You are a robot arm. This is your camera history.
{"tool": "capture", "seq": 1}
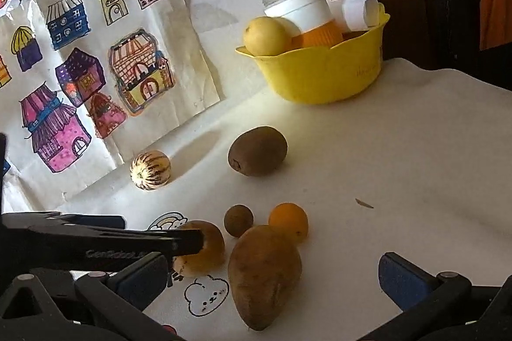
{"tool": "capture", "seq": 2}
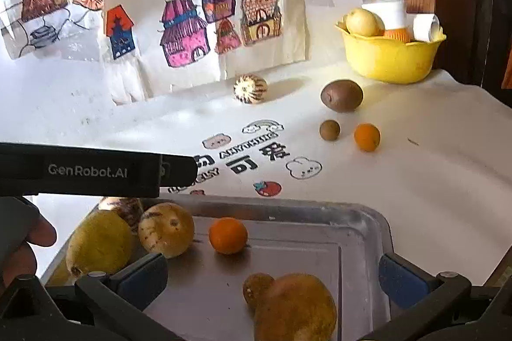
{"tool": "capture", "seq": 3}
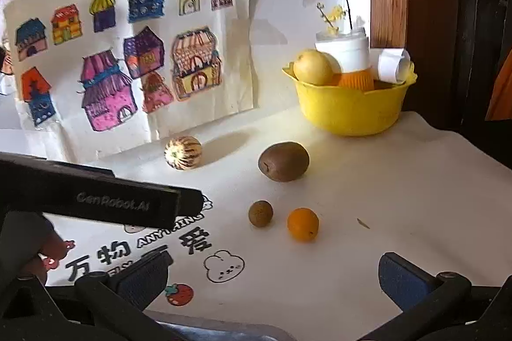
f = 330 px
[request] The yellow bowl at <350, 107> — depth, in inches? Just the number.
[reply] 17.6
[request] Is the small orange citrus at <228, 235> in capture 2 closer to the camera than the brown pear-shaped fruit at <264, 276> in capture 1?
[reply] Nope.
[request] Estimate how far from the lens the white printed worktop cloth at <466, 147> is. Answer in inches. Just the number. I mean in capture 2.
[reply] 15.5
